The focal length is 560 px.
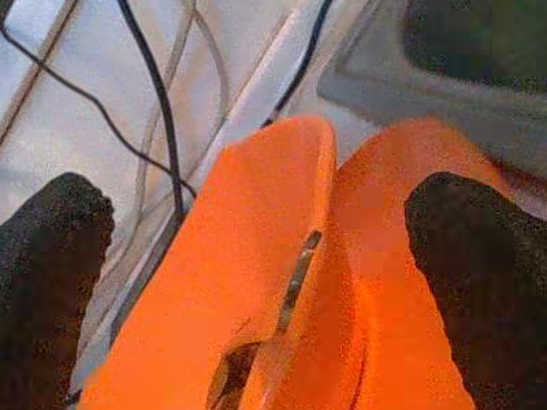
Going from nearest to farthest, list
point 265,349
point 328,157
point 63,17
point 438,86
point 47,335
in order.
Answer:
1. point 47,335
2. point 265,349
3. point 328,157
4. point 438,86
5. point 63,17

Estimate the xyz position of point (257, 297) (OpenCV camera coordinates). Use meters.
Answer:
(-0.009, 0.046, 0.283)

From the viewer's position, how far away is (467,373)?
92 mm

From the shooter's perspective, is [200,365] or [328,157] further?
[200,365]

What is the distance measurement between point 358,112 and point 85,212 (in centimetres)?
26.4

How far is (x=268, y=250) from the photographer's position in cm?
27.5

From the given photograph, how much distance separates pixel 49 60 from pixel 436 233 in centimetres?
42.6

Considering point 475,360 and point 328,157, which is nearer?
point 475,360

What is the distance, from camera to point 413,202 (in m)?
0.107

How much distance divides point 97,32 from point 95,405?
30.0 cm

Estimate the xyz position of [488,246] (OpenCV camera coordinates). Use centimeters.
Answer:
(3.1, 0.6, 8.5)

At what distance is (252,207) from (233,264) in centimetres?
3.3

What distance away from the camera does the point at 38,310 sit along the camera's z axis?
0.074 meters

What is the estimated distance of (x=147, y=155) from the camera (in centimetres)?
47.2

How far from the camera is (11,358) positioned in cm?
6.6

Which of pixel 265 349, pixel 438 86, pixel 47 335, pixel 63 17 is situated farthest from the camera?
pixel 63 17

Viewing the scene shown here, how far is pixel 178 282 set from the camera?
29.6 cm

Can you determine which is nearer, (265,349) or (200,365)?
(265,349)

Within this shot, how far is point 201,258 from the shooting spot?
0.294 m

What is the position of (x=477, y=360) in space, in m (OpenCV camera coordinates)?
(0.030, 0.023, 0.089)

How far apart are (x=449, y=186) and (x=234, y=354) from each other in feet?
0.570

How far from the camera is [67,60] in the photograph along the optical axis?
446 millimetres

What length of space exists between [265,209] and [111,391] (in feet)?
0.403
